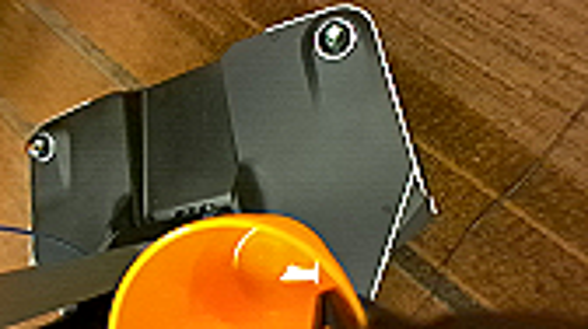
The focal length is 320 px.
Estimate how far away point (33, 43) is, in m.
0.957
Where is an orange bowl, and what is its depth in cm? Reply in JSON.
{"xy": [232, 274], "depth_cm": 16.0}
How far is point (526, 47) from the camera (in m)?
0.593
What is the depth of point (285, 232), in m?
0.117
